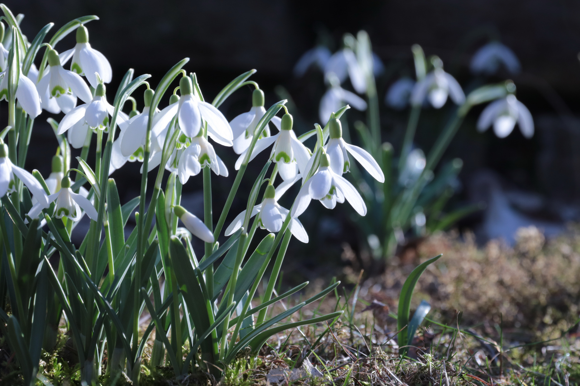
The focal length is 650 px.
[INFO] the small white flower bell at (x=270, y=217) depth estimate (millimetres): 252
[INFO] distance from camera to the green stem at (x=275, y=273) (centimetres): 27.5
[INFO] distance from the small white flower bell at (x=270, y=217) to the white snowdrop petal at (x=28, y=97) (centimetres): 10.2
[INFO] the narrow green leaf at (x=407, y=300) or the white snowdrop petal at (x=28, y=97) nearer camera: white snowdrop petal
